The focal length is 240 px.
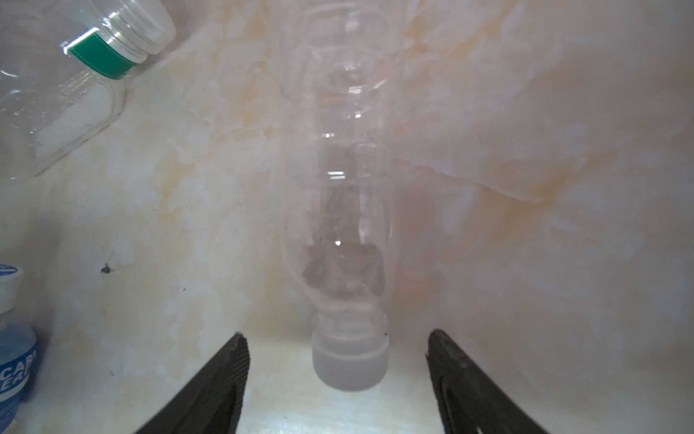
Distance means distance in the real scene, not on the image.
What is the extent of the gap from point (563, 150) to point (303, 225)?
12.9 cm

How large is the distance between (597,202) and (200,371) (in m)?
0.164

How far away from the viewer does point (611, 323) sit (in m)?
0.098

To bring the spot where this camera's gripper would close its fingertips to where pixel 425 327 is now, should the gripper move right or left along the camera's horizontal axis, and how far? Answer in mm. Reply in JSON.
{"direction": "right", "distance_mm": 43}

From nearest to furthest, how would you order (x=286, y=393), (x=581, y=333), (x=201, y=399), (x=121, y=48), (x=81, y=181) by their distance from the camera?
(x=201, y=399) → (x=581, y=333) → (x=286, y=393) → (x=121, y=48) → (x=81, y=181)

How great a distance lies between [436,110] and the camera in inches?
4.96

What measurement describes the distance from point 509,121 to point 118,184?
242 millimetres

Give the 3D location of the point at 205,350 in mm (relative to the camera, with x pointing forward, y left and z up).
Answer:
(137, 74, -76)

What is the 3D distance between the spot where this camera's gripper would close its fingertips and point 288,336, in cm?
4.3

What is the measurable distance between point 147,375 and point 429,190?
7.43 inches

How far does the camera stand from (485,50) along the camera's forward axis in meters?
0.125

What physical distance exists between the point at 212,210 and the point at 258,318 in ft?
0.216

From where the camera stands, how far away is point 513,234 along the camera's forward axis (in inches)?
4.34

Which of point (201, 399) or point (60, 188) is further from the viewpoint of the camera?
point (60, 188)

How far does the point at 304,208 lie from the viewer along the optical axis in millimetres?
135

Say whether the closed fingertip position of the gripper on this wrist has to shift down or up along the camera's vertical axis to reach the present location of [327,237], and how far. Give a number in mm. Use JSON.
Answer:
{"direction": "up", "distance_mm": 35}

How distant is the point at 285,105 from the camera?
147 mm

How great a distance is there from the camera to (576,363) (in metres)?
0.099

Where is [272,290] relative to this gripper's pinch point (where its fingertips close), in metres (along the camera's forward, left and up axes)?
(0.038, 0.034, 0.007)

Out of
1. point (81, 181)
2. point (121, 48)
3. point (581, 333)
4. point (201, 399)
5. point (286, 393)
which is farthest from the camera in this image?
point (81, 181)

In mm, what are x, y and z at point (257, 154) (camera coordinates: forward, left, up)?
(147, 48, 29)

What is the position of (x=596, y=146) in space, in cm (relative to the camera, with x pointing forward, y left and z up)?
(10.8, -11.6, 2.5)

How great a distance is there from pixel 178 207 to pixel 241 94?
7.8cm

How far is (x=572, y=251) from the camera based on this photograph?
104mm

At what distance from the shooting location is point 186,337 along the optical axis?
0.140m

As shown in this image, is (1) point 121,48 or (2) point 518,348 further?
(1) point 121,48

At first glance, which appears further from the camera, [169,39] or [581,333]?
[169,39]
